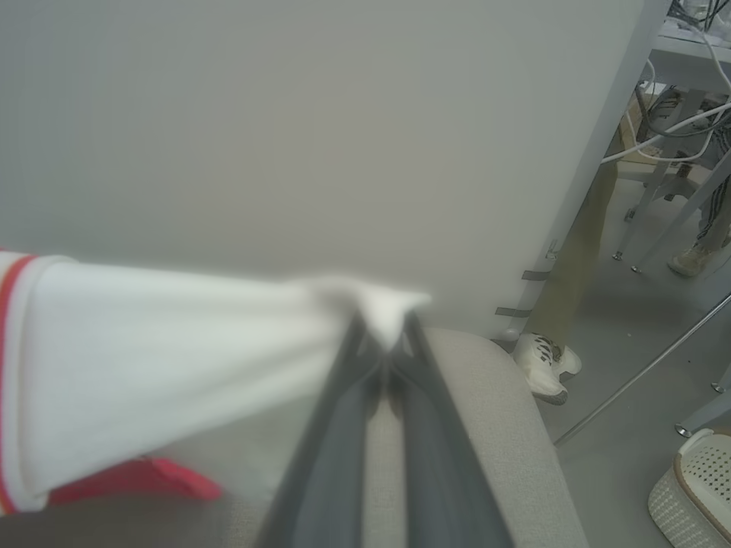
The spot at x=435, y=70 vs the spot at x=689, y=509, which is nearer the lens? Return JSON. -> {"result": "spot at x=435, y=70"}
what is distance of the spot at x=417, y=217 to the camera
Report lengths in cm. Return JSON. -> {"result_cm": 61.7}
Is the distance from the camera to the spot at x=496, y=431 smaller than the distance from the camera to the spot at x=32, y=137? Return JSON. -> {"result": true}
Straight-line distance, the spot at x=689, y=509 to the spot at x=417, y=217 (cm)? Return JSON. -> {"result_cm": 72.3}
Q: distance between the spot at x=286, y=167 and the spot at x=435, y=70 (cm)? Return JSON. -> {"result_cm": 26.0}
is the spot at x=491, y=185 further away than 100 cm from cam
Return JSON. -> {"result": false}
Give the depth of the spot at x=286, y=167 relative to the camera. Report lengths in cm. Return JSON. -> {"result_cm": 58.7}
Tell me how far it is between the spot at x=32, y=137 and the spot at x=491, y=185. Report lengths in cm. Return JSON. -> {"result_cm": 75.2}
